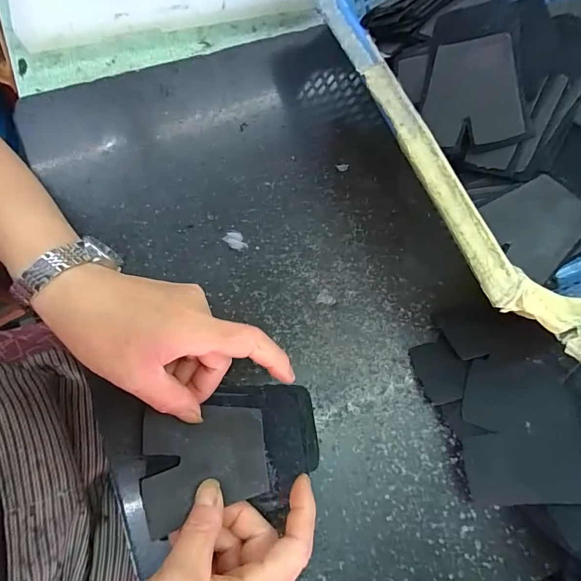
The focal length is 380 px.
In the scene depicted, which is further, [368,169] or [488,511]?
[368,169]

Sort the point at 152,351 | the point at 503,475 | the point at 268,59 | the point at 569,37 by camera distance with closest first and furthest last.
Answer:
the point at 152,351 → the point at 503,475 → the point at 569,37 → the point at 268,59

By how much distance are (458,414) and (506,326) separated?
0.241 feet

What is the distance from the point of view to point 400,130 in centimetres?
24.5

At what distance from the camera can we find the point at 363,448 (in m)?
0.27

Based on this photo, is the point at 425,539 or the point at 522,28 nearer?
the point at 425,539

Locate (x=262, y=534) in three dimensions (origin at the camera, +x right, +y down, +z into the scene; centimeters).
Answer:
(-1.6, 14.2, 22.1)

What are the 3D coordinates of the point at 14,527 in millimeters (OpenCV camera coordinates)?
(-191, 164, 263)

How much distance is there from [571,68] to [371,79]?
0.16 m

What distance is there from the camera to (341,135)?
33.8cm

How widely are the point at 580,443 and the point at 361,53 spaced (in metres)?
0.29

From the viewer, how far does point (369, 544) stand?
25.0cm

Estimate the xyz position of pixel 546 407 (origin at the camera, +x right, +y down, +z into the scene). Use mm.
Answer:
(168, 76, 249)

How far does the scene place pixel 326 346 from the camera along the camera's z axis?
285 millimetres

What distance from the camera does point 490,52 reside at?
0.945 ft

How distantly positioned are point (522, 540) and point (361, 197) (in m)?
0.27

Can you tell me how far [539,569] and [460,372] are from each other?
136 mm

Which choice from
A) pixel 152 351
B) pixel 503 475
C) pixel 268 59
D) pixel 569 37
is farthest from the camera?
pixel 268 59

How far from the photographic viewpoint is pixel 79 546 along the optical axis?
11.67 inches

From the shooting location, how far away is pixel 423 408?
277 mm

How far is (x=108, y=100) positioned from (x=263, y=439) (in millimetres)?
314

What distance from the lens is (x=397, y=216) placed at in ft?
1.04

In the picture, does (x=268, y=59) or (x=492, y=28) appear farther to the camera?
(x=268, y=59)
